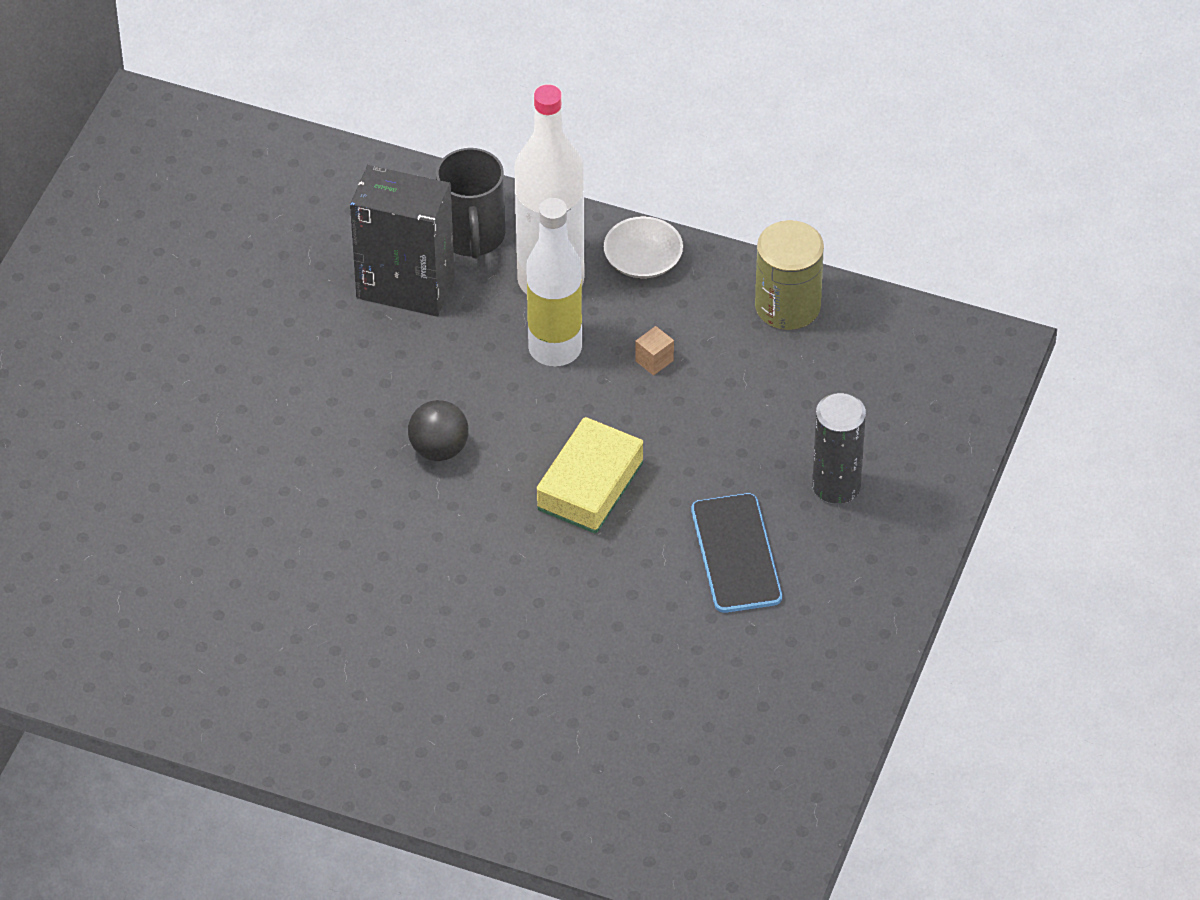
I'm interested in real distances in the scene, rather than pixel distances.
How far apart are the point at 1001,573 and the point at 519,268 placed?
1.014 meters

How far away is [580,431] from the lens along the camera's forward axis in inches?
195.99

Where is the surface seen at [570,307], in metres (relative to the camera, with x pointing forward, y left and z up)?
(5.018, 0.032, 0.157)

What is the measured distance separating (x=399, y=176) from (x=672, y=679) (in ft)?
2.180

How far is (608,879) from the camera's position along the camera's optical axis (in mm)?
4659

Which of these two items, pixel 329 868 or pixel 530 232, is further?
pixel 329 868

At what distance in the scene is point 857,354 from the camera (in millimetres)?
5097

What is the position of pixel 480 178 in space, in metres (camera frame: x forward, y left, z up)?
(5.194, 0.136, 0.310)

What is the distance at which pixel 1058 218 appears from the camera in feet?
20.493

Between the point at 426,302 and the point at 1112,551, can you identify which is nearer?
the point at 426,302

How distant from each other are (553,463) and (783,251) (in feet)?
1.177

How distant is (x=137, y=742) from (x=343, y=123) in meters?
1.770

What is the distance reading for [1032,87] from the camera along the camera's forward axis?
640.1 centimetres

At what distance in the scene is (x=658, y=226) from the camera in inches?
204.52

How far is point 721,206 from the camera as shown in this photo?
6262 mm

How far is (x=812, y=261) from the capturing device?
16.538 feet
